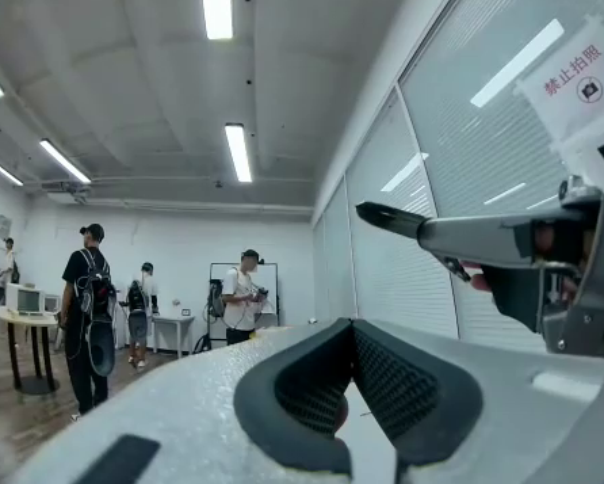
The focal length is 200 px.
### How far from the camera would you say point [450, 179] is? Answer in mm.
646 mm

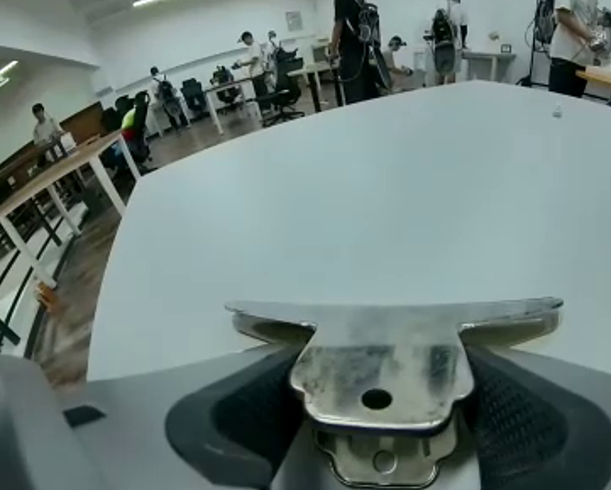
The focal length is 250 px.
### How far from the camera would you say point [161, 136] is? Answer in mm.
5965 mm

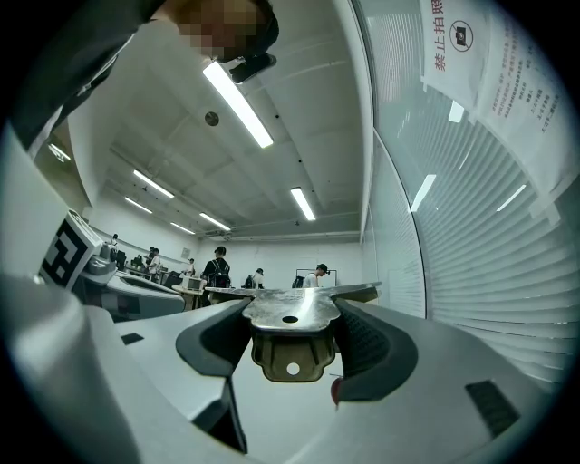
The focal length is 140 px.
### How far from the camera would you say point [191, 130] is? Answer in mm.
2138 mm

